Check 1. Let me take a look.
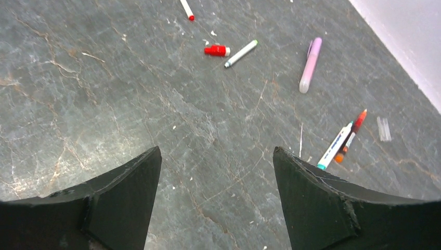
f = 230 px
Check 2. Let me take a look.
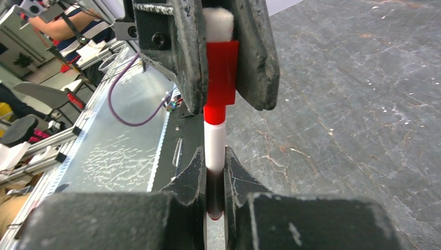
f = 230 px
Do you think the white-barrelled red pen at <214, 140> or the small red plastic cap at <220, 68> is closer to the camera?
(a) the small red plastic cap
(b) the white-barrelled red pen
a
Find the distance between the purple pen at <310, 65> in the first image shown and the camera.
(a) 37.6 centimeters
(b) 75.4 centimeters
a
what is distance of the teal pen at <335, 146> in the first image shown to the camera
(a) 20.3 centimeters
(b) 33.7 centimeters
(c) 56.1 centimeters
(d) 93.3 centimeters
b
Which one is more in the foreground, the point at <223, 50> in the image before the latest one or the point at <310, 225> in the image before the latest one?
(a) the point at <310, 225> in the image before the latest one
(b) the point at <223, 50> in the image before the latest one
a
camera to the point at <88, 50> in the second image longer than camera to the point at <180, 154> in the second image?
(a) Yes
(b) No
a
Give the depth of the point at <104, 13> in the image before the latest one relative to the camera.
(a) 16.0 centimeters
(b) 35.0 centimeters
b
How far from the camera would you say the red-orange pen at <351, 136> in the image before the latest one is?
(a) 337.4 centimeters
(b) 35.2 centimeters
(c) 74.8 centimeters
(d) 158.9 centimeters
b
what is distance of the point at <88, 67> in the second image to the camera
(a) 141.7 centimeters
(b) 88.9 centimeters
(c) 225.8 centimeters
a
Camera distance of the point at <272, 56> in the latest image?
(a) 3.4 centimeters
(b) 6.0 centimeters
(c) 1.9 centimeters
b
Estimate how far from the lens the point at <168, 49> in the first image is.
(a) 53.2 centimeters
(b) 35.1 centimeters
b
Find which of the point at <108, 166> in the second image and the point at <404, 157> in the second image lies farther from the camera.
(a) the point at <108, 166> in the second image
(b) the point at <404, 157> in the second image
a
